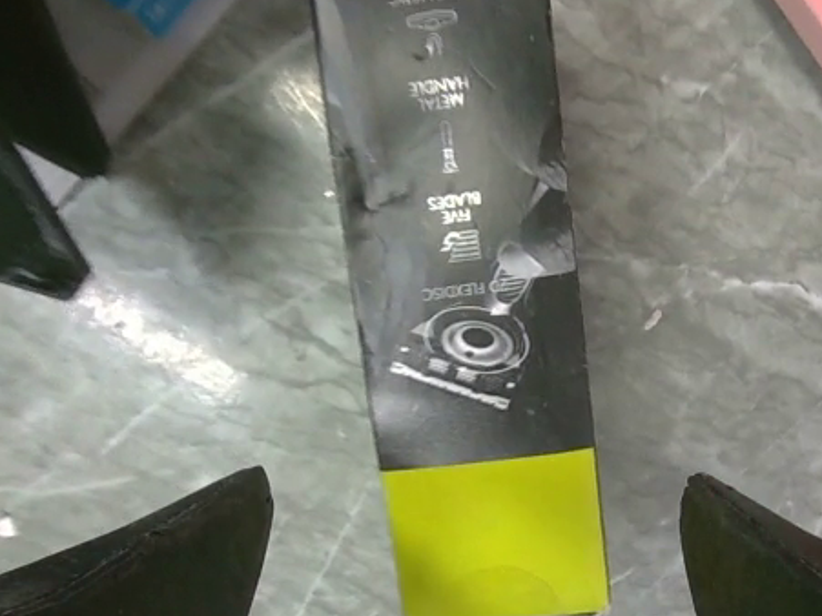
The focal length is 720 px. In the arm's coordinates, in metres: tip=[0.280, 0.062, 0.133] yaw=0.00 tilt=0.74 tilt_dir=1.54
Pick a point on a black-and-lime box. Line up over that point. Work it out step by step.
Black-and-lime box: at (434, 55)
Spot straight below the gripper: (471, 463)
Offset right in the picture: about -0.008 m
Offset up in the picture: about 0.094 m
Picture right, in the arm's axes = (cos(yaw), sin(yaw)) = (cos(0.00), sin(0.00)) = (1.000, 0.000)
Picture up, in the arm's axes = (-sin(yaw), cos(yaw)) = (0.000, 1.000)
Move = offset right * picture right + offset up * picture up = -0.008 * (1.000, 0.000) + 0.094 * (0.000, 1.000) = (-0.008, 0.094) m
New position = tip + move = (0.280, 0.062) + (-0.008, 0.094) = (0.272, 0.156) m
Length of the move = sqrt((-0.008)^2 + 0.094^2) = 0.094 m
Lined up to begin with (within 0.02 m)? 0.094 >= 0.02, so no
